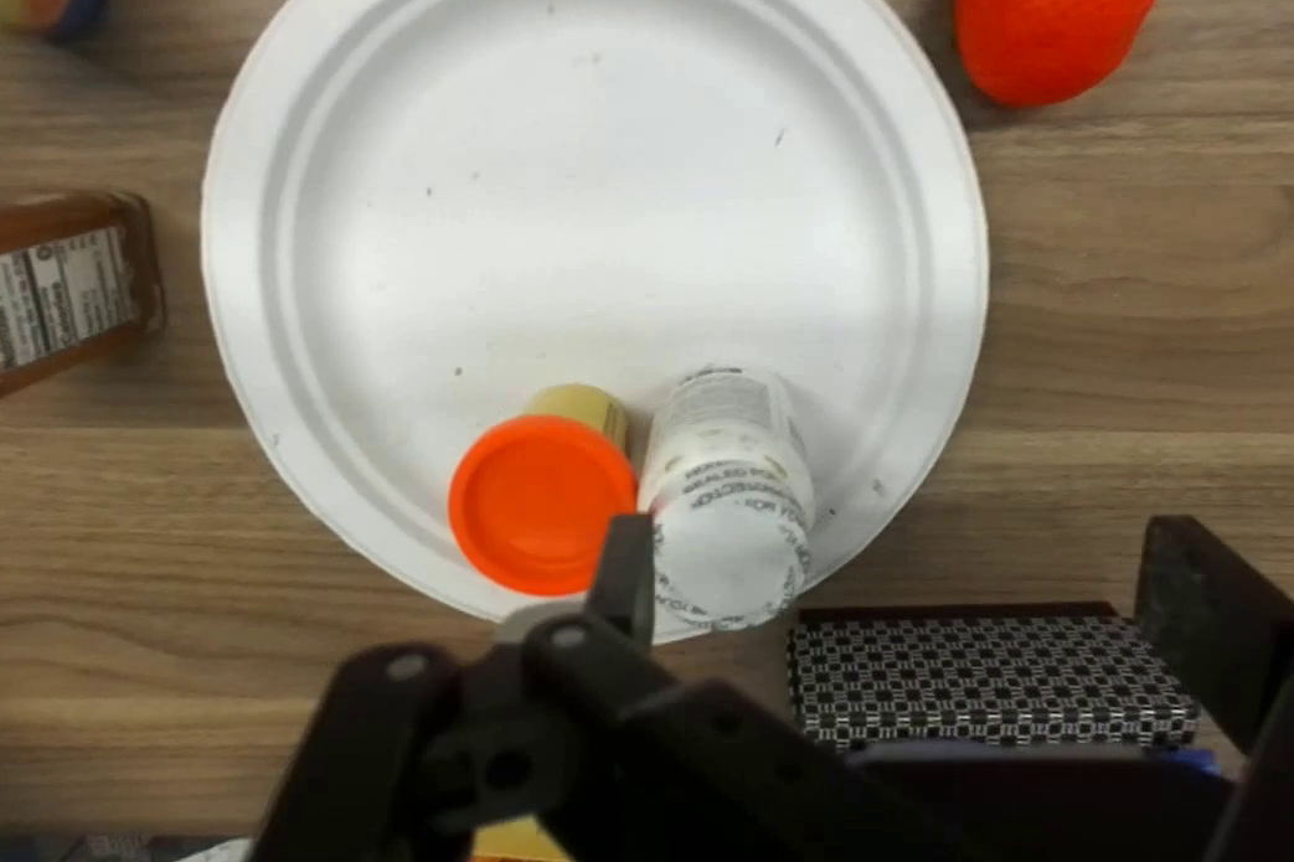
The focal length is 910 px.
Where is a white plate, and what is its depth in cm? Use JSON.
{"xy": [624, 191], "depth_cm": 26.4}
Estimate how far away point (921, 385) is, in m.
0.268
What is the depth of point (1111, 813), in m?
0.088
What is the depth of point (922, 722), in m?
0.258
